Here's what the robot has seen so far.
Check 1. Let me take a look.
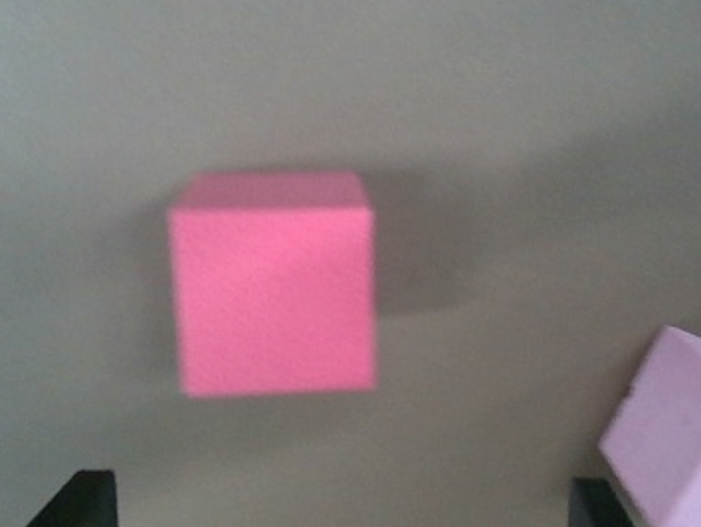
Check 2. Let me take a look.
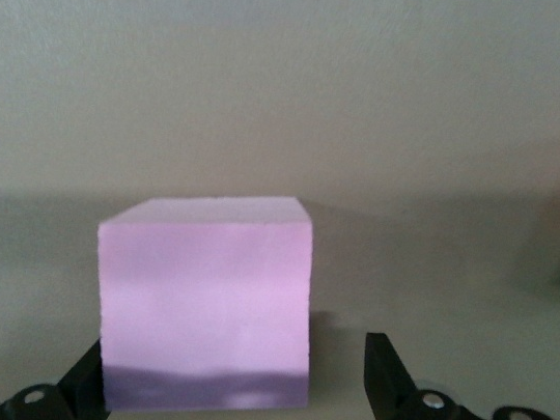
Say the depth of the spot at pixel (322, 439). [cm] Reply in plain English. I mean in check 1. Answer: 31.8 cm.
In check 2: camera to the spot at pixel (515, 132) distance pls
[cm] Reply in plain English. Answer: 16.7 cm or so.
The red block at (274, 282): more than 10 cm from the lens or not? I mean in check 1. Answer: Yes
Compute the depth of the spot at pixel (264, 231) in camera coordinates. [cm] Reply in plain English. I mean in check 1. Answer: Close to 22.9 cm.
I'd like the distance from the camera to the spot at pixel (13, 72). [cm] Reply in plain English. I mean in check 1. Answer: I'd say 26.7 cm.
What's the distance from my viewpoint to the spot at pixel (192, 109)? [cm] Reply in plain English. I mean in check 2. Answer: 15.9 cm, roughly.
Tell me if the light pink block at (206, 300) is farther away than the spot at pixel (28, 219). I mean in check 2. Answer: No
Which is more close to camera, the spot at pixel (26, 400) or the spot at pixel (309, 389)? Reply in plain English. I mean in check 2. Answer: the spot at pixel (26, 400)
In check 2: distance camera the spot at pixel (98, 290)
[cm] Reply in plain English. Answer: It's about 17.6 cm away.
